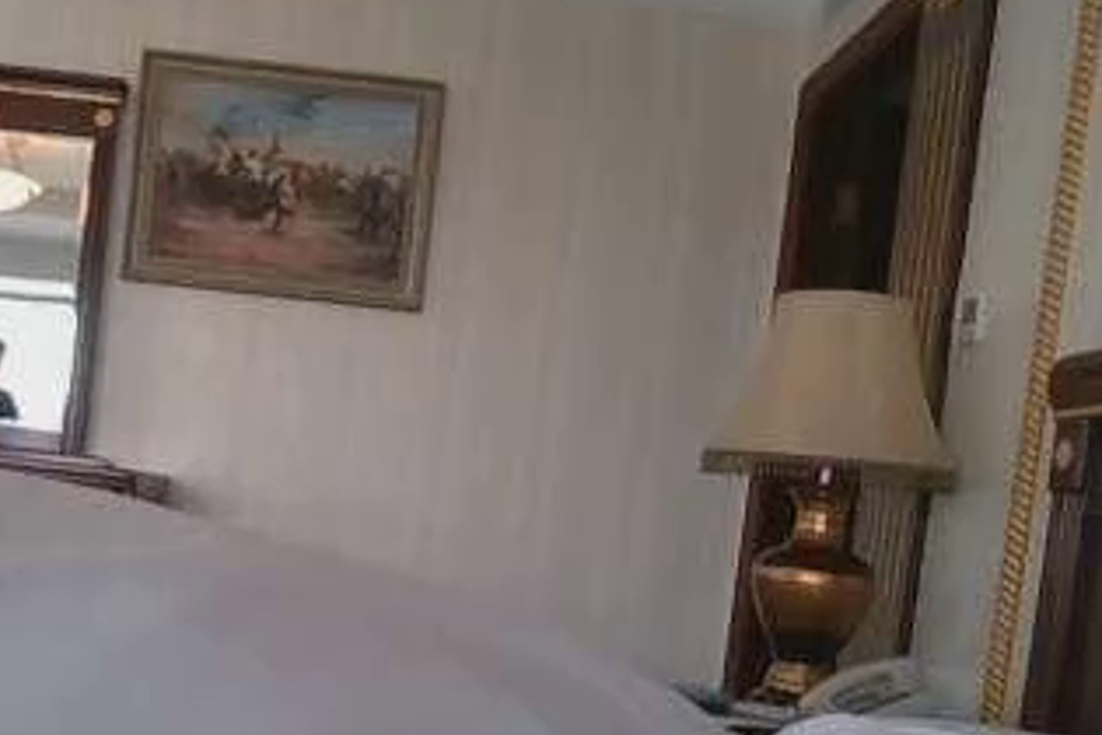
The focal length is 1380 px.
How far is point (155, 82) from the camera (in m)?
3.591
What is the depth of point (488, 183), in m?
3.619
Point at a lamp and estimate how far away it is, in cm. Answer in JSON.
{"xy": [834, 390], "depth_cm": 226.2}
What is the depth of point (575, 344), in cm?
364.1
